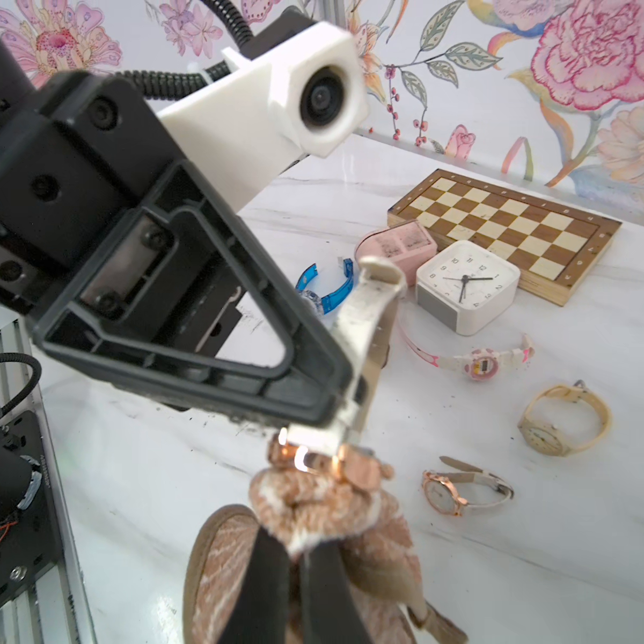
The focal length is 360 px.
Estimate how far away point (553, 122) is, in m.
0.508
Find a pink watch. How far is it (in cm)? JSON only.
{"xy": [478, 363], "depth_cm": 35.6}
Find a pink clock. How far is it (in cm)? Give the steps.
Position in the image: (398, 245)
Endpoints: (370, 234), (427, 260)
Span in the image = sqrt((427 - 370)**2 + (260 - 234)**2) = 63 px
Physical span ~ 7.5 cm
Distance from the camera = focal length * physical span / span in the image = 360 * 7.5 / 63 = 42.9 cm
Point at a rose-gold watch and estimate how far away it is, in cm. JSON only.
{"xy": [456, 490], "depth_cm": 30.8}
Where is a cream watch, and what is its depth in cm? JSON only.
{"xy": [563, 419], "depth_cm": 32.5}
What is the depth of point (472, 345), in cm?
39.3
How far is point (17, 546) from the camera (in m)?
0.361
